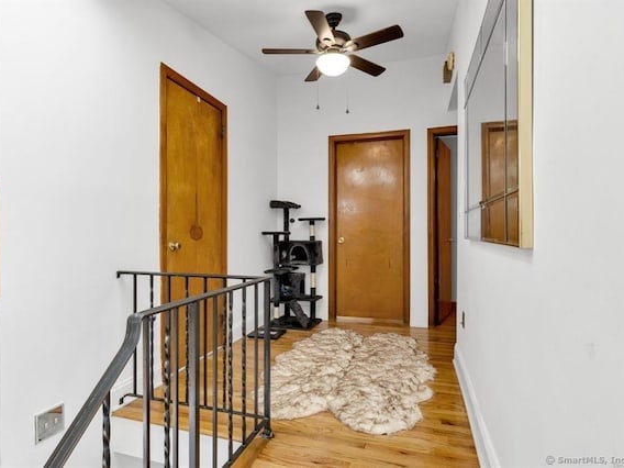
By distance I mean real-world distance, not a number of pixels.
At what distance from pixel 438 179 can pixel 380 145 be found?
72cm

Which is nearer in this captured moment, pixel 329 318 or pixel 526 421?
pixel 526 421

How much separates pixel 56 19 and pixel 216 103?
4.85ft

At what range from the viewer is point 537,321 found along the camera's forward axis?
3.51 feet

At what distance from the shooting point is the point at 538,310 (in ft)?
3.47

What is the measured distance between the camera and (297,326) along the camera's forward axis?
13.5ft

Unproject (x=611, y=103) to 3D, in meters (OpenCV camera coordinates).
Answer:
(0.50, -0.22, 0.67)

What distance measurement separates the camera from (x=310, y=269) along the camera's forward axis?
14.6 ft

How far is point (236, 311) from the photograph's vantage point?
147 inches

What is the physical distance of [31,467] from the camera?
182 centimetres

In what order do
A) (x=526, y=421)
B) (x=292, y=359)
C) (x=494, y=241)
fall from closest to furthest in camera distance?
(x=526, y=421), (x=494, y=241), (x=292, y=359)

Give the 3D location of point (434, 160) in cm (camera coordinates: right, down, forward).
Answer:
(126, -75, 411)

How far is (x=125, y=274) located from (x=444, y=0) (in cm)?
293

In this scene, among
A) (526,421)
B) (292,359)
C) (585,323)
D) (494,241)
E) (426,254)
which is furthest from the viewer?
(426,254)

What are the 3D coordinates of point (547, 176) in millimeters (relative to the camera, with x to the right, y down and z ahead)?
(585, -143, 996)

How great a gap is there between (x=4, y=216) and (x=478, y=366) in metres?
2.34

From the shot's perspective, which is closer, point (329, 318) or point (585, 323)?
point (585, 323)

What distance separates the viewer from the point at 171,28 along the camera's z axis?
2.87m

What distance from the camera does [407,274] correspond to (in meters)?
4.21

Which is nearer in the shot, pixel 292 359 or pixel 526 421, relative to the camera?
pixel 526 421

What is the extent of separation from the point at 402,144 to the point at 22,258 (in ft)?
11.4

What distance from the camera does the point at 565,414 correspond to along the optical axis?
2.86 feet

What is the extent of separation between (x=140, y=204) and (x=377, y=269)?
2.61 metres
